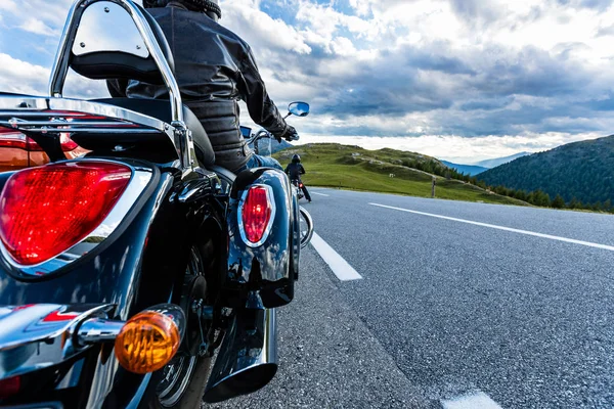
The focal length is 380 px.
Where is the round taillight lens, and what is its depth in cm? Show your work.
Position in the image: (256, 214)
Edge pixels: (253, 242), (258, 186)
Apparent size = √((258 - 253)² + (242 - 186)²) = 56 px
True size ≈ 14.8 cm
Distance from the camera = focal length · true size / apparent size = 380 · 14.8 / 56 = 100.4 cm
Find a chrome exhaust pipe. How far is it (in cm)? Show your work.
Position in the image: (245, 356)
Edge pixels: (220, 401), (271, 309)
Apparent size = √((271 - 220)² + (401 - 309)²) = 105 px
True size ≈ 24.7 cm
Distance from the camera = focal length · true size / apparent size = 380 · 24.7 / 105 = 89.4 cm
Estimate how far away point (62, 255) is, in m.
0.74
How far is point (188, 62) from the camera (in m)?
1.41
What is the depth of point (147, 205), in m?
0.84
